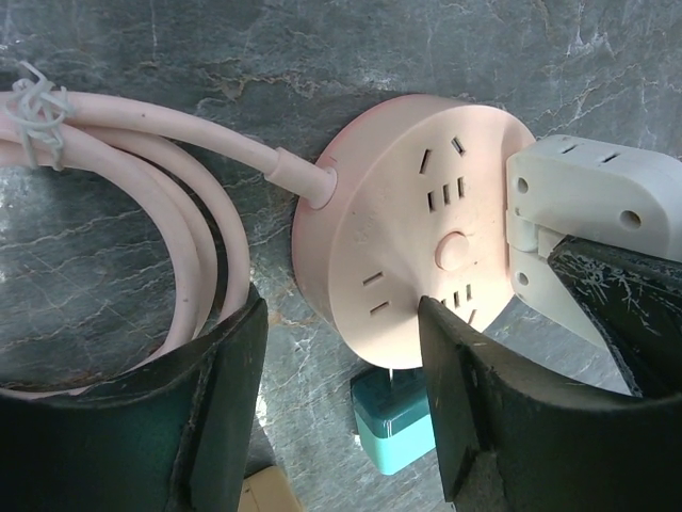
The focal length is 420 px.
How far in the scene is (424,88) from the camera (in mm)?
152

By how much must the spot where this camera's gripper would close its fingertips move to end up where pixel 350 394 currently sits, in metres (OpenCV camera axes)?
(0.003, 0.046, 0.049)

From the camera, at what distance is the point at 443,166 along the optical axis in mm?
132

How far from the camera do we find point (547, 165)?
0.127 meters

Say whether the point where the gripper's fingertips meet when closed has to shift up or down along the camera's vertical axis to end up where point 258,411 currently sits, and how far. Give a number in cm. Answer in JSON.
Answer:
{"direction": "down", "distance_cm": 4.5}

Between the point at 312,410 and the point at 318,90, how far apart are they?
5.32 inches

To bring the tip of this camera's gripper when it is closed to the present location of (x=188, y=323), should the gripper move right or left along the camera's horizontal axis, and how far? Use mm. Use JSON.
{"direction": "left", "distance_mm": 46}

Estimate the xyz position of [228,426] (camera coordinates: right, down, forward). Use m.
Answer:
(-0.029, 0.041, 0.101)

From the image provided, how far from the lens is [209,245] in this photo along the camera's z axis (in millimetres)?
128

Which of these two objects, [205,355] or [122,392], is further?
[205,355]

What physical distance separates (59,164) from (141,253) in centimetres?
3.7

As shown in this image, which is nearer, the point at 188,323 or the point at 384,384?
the point at 188,323

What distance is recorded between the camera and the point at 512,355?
94 mm

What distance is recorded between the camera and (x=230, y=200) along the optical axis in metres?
0.126

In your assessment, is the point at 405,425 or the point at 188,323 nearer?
the point at 188,323

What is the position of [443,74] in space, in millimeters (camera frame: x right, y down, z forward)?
(36, -67, 153)

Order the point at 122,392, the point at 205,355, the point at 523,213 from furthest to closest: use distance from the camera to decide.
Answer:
the point at 523,213 → the point at 205,355 → the point at 122,392

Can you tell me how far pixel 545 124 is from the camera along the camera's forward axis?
191mm

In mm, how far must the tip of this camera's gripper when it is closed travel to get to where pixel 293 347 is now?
33

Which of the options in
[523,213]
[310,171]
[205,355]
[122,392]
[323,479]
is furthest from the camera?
[323,479]

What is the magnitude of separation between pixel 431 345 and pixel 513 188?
0.062 meters

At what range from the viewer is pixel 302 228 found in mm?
137

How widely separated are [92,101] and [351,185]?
66 millimetres

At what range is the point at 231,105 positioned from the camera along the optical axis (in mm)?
121

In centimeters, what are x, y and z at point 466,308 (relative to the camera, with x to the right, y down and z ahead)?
(4.8, 2.0, 16.7)

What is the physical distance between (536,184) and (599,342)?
5.6 cm

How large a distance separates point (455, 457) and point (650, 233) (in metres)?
0.076
